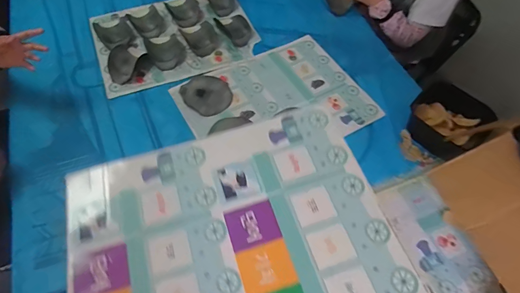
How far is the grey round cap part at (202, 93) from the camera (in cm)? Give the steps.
Edges: (179, 94), (233, 94)
Actual size ≈ 16.6 cm
Size in the image = 233 - 179 = 54 px
Focal length ≈ 320 px
Depth = focal length * actual size / size in the image = 320 * 16.6 / 54 = 98.4 cm
